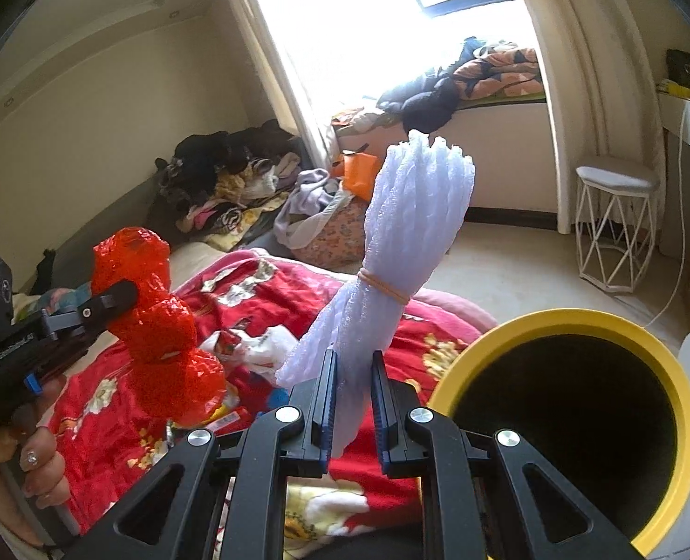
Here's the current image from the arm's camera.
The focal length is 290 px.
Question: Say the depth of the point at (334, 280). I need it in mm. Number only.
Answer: 480

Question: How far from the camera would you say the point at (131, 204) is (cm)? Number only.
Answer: 171.5

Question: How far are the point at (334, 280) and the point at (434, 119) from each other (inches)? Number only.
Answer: 46.2

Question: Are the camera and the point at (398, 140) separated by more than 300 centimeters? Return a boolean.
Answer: false

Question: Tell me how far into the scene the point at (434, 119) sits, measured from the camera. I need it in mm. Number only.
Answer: 1207

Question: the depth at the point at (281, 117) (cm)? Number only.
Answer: 171.7

